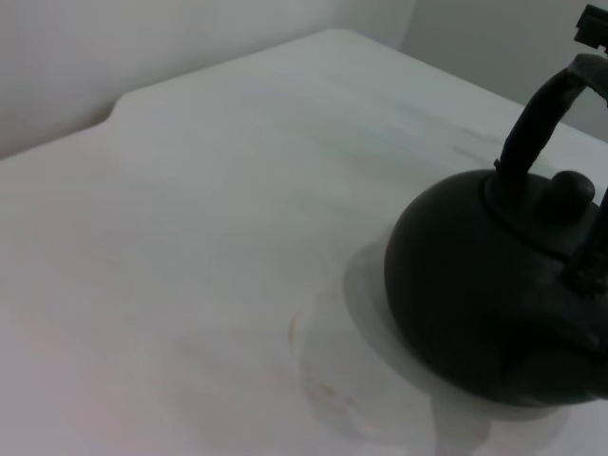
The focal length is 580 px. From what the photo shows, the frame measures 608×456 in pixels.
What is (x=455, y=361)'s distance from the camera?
27.1 cm

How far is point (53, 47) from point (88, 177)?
0.09m

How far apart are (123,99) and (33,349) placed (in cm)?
26.0

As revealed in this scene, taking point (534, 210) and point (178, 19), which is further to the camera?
point (178, 19)

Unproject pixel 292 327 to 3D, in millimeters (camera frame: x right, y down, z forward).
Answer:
(-3, 52, 309)

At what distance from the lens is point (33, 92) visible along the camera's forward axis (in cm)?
39.4

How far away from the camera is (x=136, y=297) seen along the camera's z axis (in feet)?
0.99

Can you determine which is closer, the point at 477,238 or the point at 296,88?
the point at 477,238

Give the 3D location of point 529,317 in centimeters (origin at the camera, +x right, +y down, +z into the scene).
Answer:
(9.5, 3.6, 23.8)

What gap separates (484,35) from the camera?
2.548ft

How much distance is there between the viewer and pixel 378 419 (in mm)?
275

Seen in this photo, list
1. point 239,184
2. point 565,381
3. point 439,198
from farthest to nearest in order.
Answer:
point 239,184
point 439,198
point 565,381

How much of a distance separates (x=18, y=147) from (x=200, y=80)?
7.03 inches

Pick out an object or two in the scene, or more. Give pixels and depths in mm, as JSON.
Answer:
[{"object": "round lid knob", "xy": [567, 190], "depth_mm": 262}]

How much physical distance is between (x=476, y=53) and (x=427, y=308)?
2.013 feet

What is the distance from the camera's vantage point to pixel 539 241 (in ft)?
0.82

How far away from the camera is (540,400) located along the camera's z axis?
25.4cm

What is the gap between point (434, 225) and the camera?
0.28m
